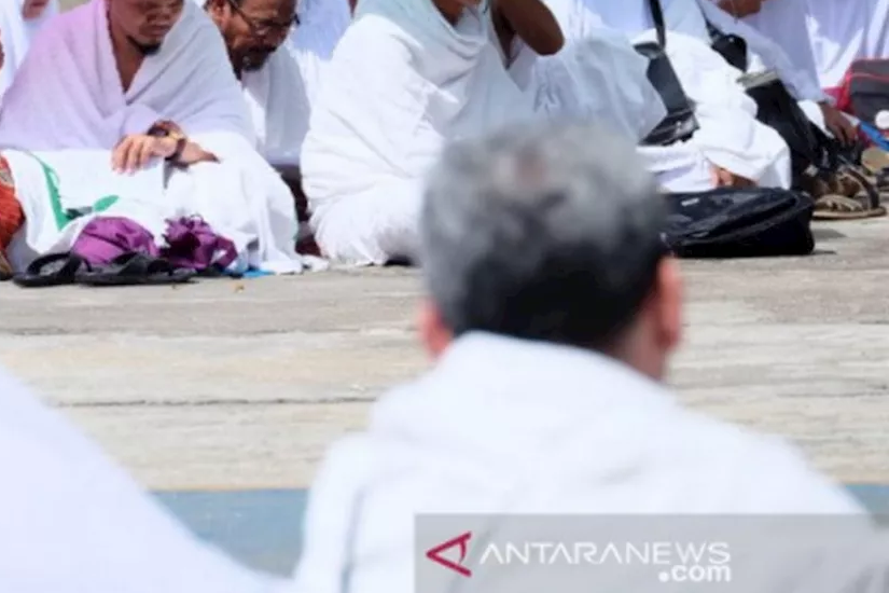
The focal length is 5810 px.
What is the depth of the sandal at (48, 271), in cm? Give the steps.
Edge pixels: (12, 277), (82, 270)
Actual span ≈ 20.7 cm
Apparent span = √((82 - 12)² + (277 - 270)²) = 70 px
Distance from the camera = focal length · actual span / apparent span = 5810 · 20.7 / 70 = 1718.1 cm
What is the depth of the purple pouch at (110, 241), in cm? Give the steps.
Edge pixels: (71, 249), (151, 234)
Actual span ≈ 24.1 cm
Apparent span = √((151 - 71)² + (249 - 234)²) = 81 px
Distance from the camera = focal length · actual span / apparent span = 5810 · 24.1 / 81 = 1728.7 cm
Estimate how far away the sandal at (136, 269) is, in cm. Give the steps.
Edge pixels: (75, 276), (197, 273)
Actual span ≈ 35.7 cm
Apparent span = √((197 - 75)² + (276 - 273)²) = 122 px
Distance from the camera = focal length · actual span / apparent span = 5810 · 35.7 / 122 = 1700.1 cm
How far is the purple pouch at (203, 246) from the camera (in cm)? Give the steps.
Edge pixels: (160, 252), (237, 252)
Actual span ≈ 22.9 cm
Apparent span = 237 - 160 = 77 px
Distance from the camera = focal length · actual span / apparent span = 5810 · 22.9 / 77 = 1727.9 cm
